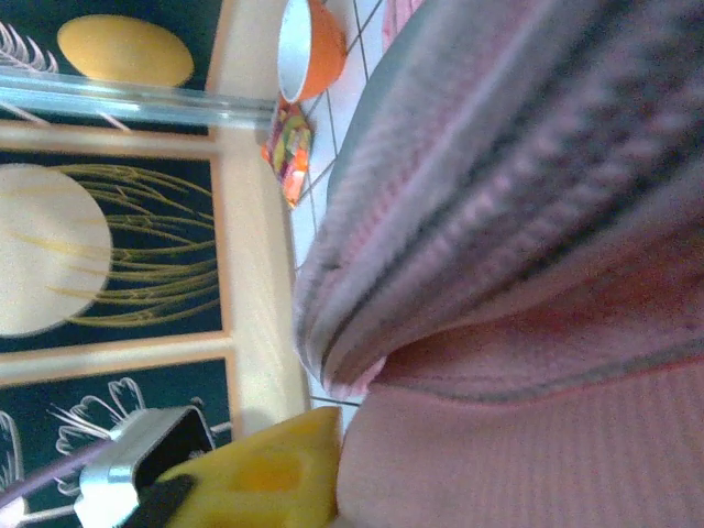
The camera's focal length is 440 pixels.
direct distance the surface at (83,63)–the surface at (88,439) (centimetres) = 56
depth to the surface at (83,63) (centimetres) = 65
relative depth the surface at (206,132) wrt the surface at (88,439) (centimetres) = 17
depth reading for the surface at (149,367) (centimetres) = 67
